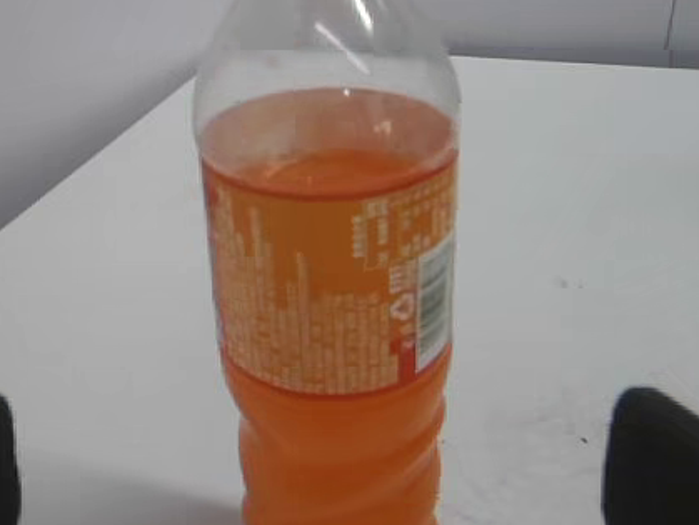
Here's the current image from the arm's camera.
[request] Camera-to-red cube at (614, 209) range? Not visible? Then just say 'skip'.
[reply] skip
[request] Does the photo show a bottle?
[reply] Yes
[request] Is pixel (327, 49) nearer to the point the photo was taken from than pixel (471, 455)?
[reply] Yes
